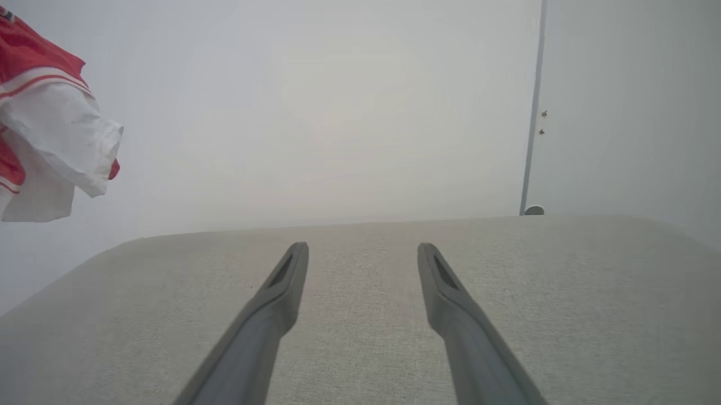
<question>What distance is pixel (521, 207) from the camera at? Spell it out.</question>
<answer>sixty-four centimetres</answer>
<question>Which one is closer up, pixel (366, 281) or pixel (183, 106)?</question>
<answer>pixel (366, 281)</answer>
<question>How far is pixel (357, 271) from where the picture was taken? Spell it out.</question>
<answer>thirty-six centimetres</answer>
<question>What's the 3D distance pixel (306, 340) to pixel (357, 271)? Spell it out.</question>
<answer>eleven centimetres</answer>
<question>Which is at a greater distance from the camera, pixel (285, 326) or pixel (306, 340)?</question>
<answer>pixel (306, 340)</answer>
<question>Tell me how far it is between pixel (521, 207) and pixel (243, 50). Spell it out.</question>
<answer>sixty-nine centimetres</answer>
